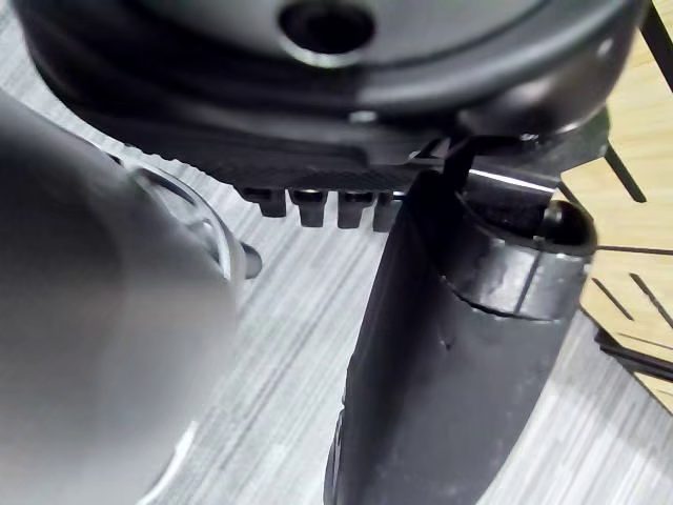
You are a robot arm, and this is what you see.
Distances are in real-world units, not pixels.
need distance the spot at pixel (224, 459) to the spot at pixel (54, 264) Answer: It comes to 68.9 centimeters.
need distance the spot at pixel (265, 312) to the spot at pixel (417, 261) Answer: It comes to 61.4 centimeters.
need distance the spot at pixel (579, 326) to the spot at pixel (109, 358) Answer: It comes to 112.2 centimeters.
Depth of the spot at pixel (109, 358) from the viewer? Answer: 12.1 centimeters.
